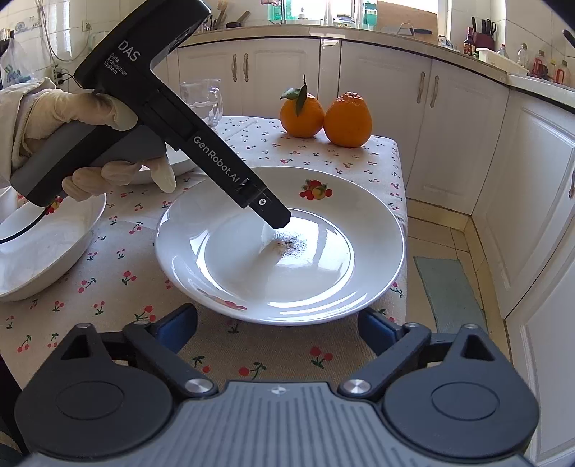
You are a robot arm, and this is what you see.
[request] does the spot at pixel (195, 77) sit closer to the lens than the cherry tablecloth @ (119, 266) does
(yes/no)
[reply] No
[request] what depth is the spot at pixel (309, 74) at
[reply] I'd estimate 97.2 centimeters.
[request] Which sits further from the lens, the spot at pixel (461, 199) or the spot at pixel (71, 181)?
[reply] My answer is the spot at pixel (461, 199).
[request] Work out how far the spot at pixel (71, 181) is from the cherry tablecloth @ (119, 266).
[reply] Close to 8.6 centimeters.
